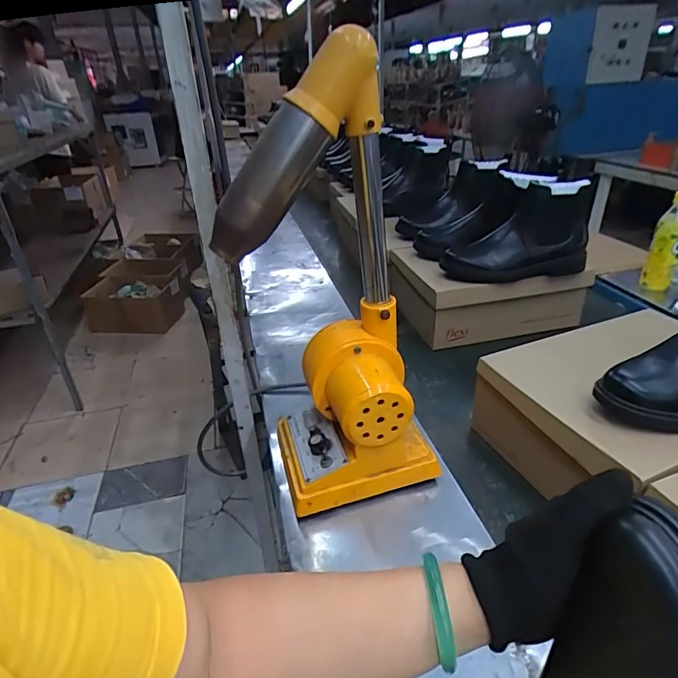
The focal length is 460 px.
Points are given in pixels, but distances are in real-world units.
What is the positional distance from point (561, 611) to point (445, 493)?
1.079ft

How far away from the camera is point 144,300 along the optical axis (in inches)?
105.31

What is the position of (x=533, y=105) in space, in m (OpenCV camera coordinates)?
(0.998, -1.195, 2.333)

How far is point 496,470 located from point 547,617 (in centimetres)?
38.4

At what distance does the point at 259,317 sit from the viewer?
1074 millimetres

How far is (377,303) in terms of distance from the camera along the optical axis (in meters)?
0.569

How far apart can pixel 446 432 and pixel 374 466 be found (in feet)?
0.678

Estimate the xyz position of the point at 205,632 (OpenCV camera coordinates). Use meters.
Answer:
(-0.081, 0.179, 0.278)

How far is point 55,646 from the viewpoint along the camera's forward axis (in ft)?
0.616

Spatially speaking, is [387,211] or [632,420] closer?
[632,420]

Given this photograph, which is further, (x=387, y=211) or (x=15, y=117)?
(x=15, y=117)

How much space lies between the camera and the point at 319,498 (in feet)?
1.829

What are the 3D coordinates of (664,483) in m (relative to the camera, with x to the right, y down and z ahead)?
(0.316, 0.140, 0.443)

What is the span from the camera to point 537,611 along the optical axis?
27.5cm

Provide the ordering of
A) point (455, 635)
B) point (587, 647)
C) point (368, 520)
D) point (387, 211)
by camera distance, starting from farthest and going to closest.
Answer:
point (387, 211), point (368, 520), point (455, 635), point (587, 647)

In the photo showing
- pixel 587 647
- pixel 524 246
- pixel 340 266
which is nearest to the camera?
pixel 587 647

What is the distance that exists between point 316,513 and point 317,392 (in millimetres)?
150

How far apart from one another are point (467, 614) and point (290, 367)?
0.598 m

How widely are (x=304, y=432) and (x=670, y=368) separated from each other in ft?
1.475

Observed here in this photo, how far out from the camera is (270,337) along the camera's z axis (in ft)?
3.277

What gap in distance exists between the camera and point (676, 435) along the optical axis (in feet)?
1.645

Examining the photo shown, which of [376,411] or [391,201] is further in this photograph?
[391,201]

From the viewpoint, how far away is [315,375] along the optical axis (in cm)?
57.8
